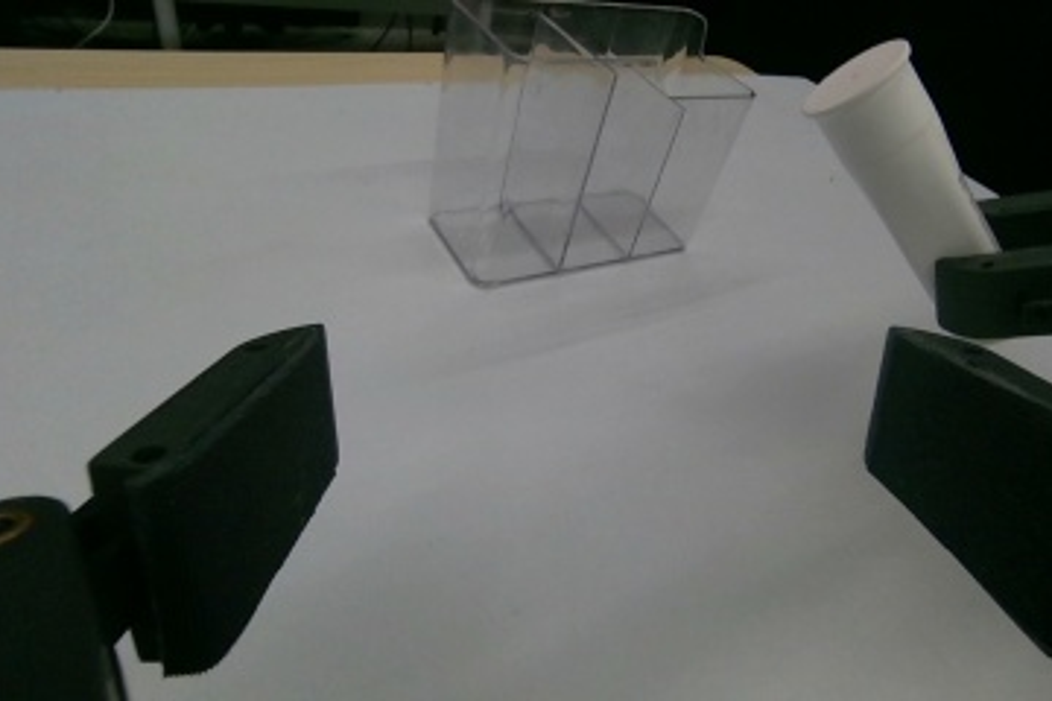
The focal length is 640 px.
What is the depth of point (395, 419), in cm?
22.1
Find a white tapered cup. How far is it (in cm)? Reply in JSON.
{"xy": [869, 106], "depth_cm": 15.4}
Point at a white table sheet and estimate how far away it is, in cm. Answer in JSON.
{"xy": [609, 530], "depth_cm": 20.9}
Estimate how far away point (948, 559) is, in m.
0.232
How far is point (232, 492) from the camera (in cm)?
7.6
